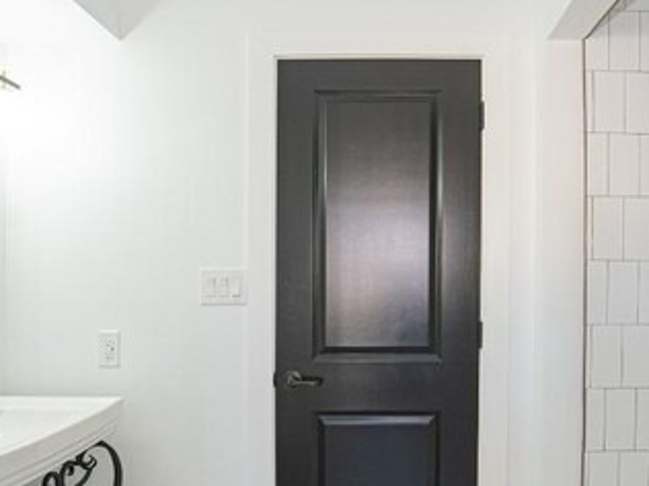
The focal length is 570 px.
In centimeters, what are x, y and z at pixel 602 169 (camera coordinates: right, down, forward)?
(88, -23, 176)

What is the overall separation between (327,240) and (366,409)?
0.58 meters

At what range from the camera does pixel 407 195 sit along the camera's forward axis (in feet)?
6.27

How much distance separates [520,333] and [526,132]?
0.66 metres

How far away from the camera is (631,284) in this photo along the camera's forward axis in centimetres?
173

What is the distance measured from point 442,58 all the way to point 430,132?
0.25 m

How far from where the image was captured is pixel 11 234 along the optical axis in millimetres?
2036

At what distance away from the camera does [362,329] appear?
1907 mm

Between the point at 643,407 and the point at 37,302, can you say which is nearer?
the point at 643,407

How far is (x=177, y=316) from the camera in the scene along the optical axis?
196 cm

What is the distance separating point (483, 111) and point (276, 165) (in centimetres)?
71

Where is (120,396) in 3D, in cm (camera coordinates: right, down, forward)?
(-68, 53, 194)

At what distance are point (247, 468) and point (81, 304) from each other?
2.61ft

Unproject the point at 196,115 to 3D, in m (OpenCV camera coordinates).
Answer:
(-0.42, -0.42, 1.99)

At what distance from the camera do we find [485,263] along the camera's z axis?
6.06ft

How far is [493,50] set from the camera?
189cm

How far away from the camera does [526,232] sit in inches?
72.0

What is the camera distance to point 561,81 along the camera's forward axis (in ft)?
5.86

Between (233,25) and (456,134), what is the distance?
833mm
